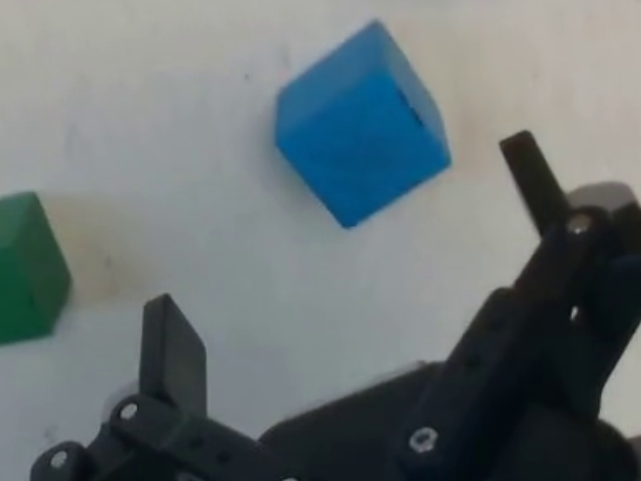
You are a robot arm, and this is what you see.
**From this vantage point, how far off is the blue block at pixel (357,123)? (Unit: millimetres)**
368

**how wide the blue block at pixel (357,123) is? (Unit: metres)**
0.059

